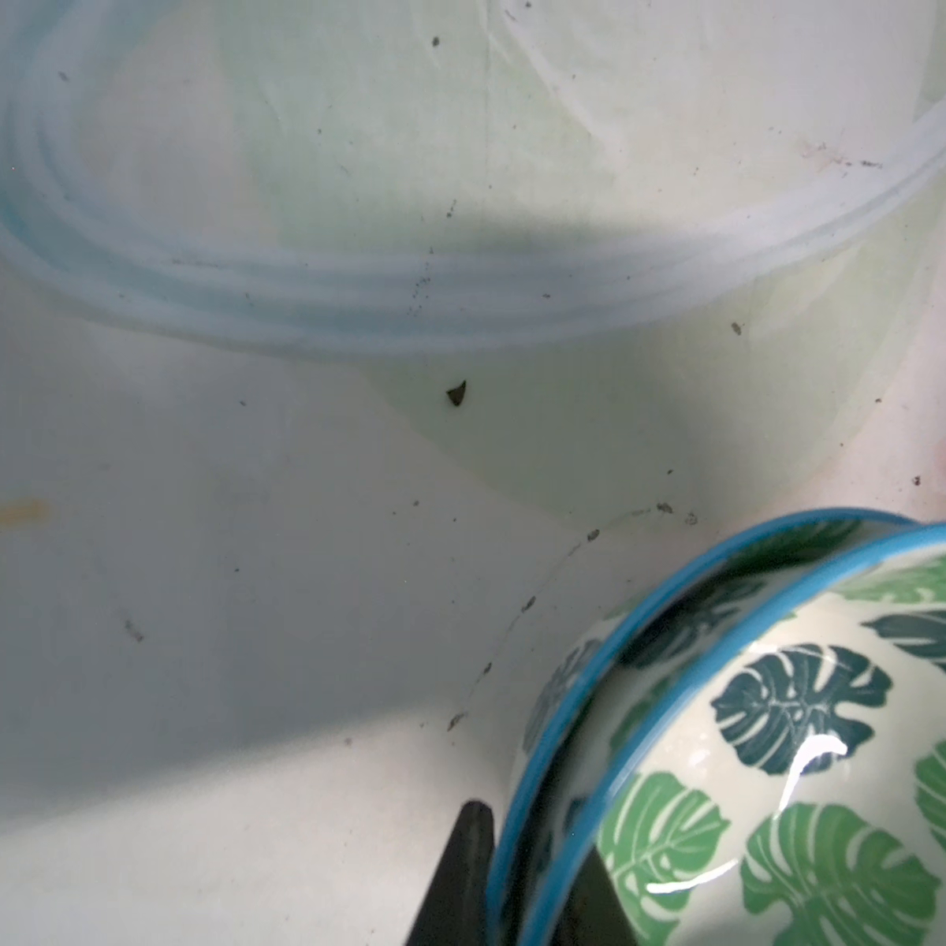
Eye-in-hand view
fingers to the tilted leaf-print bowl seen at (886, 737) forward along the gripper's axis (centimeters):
2
